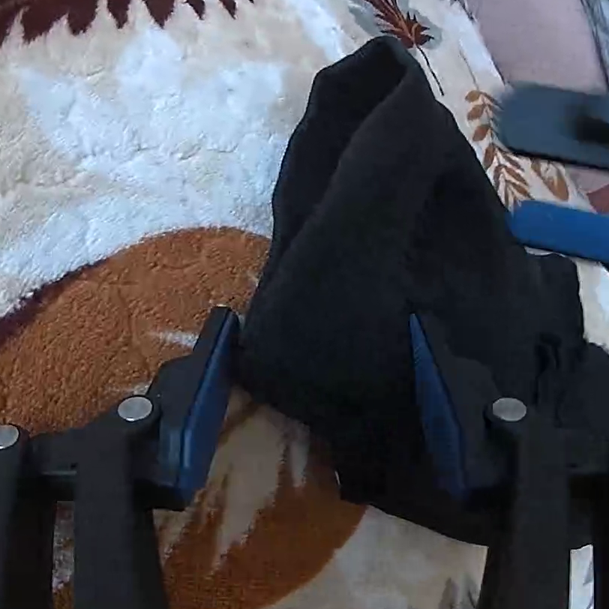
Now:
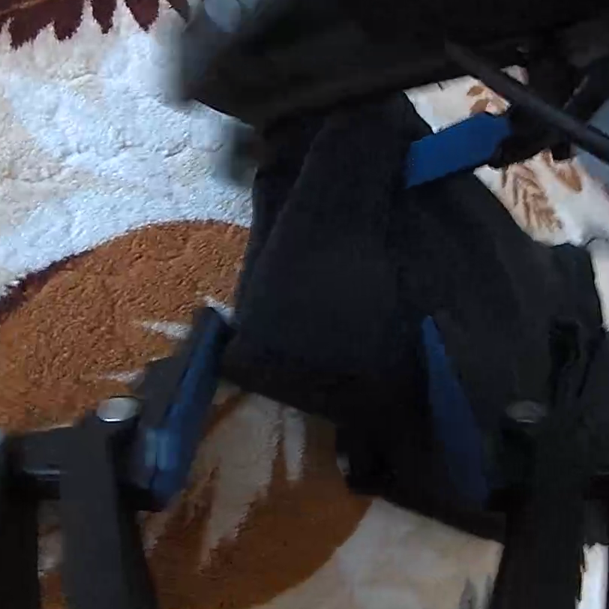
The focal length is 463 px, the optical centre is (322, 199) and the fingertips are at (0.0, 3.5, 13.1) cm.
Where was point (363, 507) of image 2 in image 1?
[358, 514]
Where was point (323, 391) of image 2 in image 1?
[328, 397]
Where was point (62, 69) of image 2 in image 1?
[76, 65]
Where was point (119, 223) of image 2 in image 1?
[135, 231]
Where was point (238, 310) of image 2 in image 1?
[252, 316]
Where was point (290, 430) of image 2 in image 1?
[296, 439]
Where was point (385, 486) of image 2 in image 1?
[377, 496]
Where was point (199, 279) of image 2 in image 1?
[213, 287]
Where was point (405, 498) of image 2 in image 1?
[395, 507]
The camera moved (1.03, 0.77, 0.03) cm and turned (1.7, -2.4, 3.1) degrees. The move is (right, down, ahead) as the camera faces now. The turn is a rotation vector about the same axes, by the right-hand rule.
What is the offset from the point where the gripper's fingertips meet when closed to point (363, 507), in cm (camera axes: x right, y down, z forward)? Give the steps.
In image 1: (358, 514)
Lens distortion: too large to triangulate
Estimated depth: about 12.1 cm
Right of the camera: about 1.3 cm
Down from the camera: about 9.6 cm
Offset = (right, down, depth) - fingertips = (1.3, 9.6, 12.1) - (0.0, 3.5, 13.1) = (1.3, 6.1, -1.0) cm
Is that point where the fingertips would close? no
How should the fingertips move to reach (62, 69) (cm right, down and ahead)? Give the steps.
In image 1: (76, 65)
Lens distortion: too large to triangulate
Estimated depth: about 11.7 cm
Right of the camera: about -7.7 cm
Down from the camera: about -3.8 cm
Offset = (right, down, depth) - fingertips = (-7.7, -3.8, 11.7) - (0.0, 3.5, 13.1) = (-7.7, -7.3, -1.4) cm
Is that point where the fingertips would close? no
